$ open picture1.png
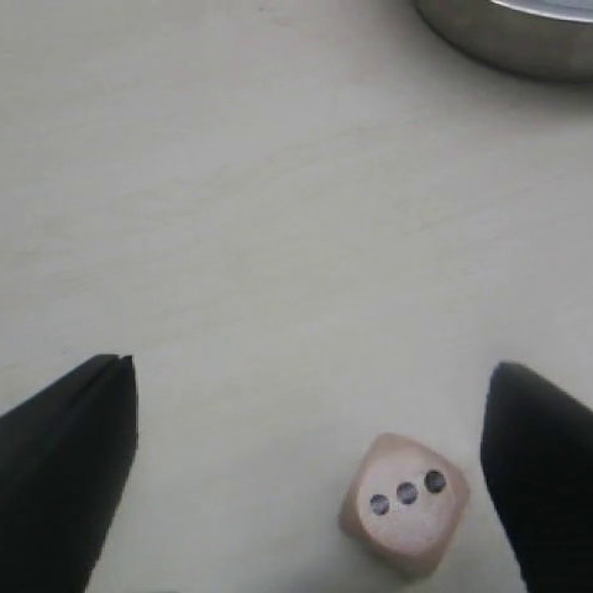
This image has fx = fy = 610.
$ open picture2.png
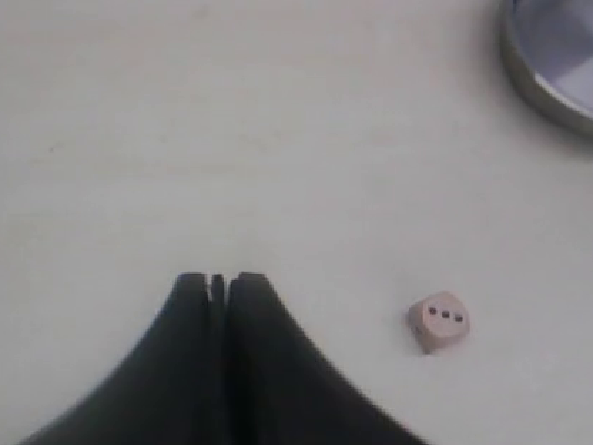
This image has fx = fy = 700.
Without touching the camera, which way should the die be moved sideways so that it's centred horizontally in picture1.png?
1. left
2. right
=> 1.
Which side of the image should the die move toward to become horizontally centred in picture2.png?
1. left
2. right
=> 1.
